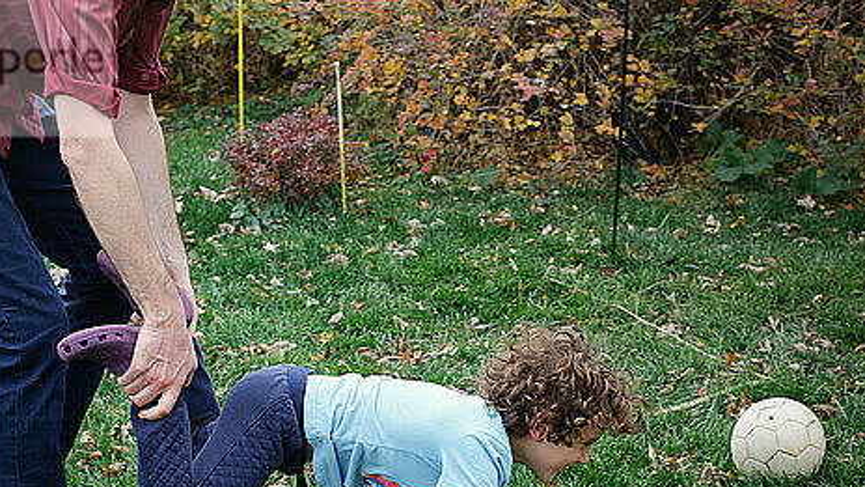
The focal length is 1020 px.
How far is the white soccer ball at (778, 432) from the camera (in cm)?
333.4
